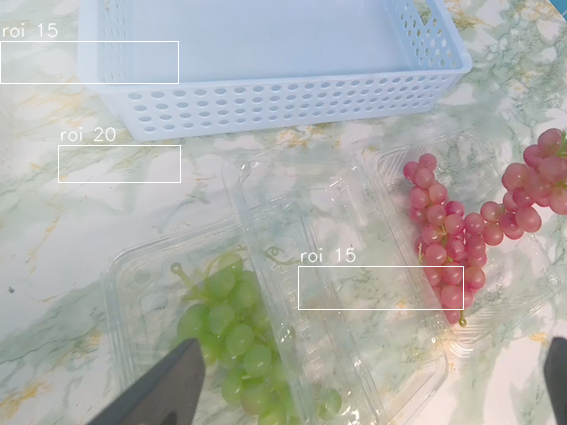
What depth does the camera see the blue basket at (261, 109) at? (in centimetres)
Roughly 32.8 cm from the viewpoint.

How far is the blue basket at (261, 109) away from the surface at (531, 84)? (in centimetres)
Close to 40.0 cm.

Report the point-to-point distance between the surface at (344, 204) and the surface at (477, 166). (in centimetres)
Looks like 17.4 cm.

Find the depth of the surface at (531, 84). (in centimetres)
The depth is 42.8 cm.

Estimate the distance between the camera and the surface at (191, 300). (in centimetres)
30.8 cm, roughly.

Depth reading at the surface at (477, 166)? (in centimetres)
Its depth is about 37.2 cm.

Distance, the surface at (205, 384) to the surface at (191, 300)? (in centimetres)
roughly 5.7 cm

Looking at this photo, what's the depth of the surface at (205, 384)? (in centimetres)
29.1 cm.

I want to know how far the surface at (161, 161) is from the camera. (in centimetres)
Close to 34.7 cm.

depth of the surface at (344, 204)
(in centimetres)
Roughly 34.4 cm from the viewpoint.

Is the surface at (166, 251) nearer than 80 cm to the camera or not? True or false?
True.

